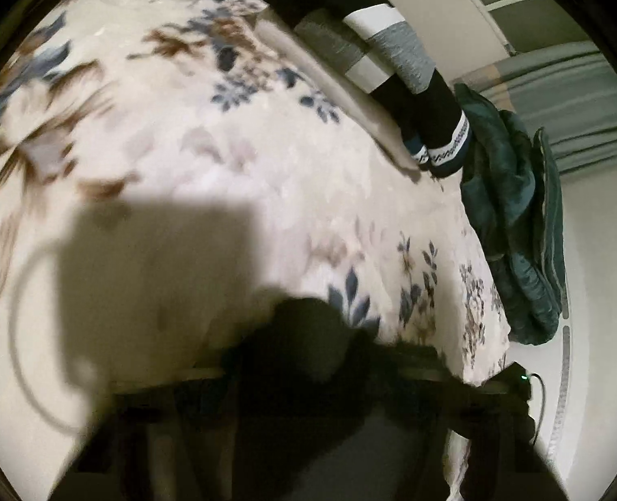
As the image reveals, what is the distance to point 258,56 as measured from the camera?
0.16 m

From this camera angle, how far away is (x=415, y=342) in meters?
0.24

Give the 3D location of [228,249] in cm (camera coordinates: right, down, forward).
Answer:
(-4.2, -0.1, 12.6)

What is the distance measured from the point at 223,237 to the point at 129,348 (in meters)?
0.07

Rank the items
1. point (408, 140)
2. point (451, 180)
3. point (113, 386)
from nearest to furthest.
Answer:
point (113, 386)
point (408, 140)
point (451, 180)

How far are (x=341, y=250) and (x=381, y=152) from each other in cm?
14.9

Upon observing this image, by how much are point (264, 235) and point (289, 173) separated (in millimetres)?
50

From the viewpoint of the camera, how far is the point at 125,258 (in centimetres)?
9.0

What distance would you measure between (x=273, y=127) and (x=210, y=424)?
0.18 m

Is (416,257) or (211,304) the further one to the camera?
(416,257)

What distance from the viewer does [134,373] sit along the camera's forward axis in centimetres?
8.1

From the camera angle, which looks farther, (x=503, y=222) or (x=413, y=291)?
(x=503, y=222)

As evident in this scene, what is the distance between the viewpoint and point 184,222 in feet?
0.37

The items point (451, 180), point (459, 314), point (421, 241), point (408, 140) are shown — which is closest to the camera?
point (408, 140)

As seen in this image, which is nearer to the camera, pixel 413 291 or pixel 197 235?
pixel 197 235

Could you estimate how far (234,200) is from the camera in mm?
133

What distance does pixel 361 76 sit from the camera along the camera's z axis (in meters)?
0.19

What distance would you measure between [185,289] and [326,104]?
7.93 inches

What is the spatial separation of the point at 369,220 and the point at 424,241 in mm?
118

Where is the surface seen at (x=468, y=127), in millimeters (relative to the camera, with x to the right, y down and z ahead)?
(208, -163, 248)

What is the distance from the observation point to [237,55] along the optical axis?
147 mm

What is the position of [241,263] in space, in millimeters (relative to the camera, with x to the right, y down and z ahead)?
(-36, 7, 130)

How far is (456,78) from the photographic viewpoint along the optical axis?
944mm
